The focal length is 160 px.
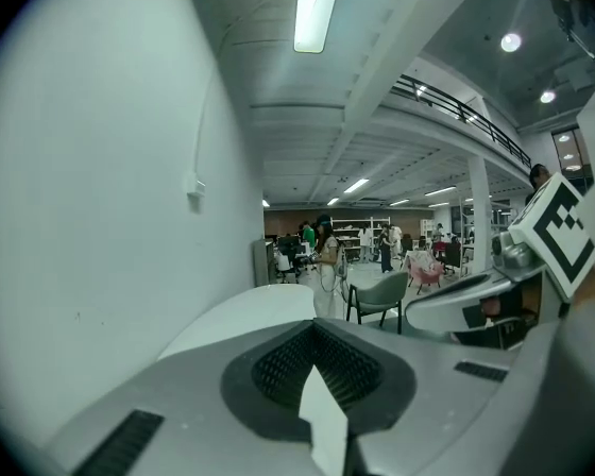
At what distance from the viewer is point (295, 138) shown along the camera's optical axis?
229.2cm

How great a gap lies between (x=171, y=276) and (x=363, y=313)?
1.34 meters

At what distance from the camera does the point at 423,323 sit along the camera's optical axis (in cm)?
11.2

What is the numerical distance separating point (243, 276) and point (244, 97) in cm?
176.2

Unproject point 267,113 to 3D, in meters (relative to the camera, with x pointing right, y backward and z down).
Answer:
(-0.366, -1.566, -1.424)

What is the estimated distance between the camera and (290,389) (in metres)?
0.07

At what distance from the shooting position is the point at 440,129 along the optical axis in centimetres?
153.9

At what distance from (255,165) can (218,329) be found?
1.94 metres

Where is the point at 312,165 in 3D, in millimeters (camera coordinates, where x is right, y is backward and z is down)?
(312, -3246, -1557)

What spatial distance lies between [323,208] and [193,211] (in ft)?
15.10

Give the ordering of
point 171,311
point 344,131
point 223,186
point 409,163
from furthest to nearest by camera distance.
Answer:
point 409,163 > point 344,131 > point 223,186 > point 171,311

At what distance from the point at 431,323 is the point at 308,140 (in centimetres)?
279.8

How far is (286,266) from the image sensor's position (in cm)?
208.8

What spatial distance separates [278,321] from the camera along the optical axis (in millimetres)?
608

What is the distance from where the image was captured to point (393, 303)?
1.20m

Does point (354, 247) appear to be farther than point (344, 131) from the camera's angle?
Yes

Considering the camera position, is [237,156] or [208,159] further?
[237,156]

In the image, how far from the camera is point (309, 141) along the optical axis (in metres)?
2.39

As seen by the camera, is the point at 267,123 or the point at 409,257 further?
the point at 409,257

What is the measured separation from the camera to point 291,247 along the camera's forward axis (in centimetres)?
408.1

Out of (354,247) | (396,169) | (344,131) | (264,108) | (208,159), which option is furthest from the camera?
(354,247)

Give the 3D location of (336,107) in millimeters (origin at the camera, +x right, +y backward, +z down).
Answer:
(434, -1576, -1558)

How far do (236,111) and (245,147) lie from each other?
412mm
